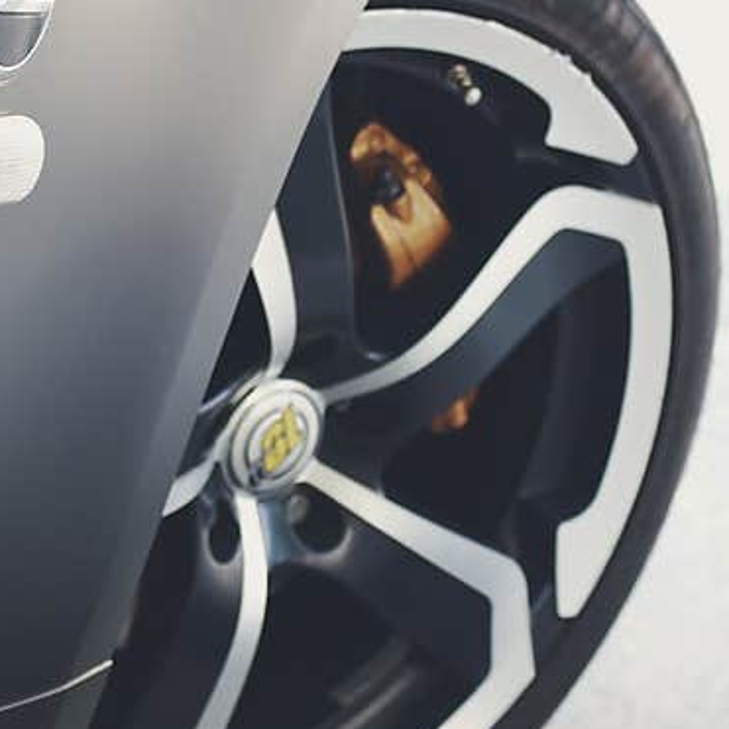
> Is the spot at pixel 32,187 nearer to the camera than the car wheel located at 409,447, or the other way round?
the spot at pixel 32,187
> distance the car wheel located at 409,447 and the black tire located at 663,124
A rough figure will do. Write numbers in words.
twenty-nine centimetres
> From the wheel center cap located at 274,437, how far is the brake caliper located at 405,226? A rough figure will do. Write numbers in words.
twenty centimetres
> What is the distance between the camera and the black tire located at 663,124? A rough figure will do. Write numbers in words.
one hundred eighty-five centimetres
> Would the spot at pixel 445,264 be more than 90 centimetres from the camera in this shot? Return a boolean.
true
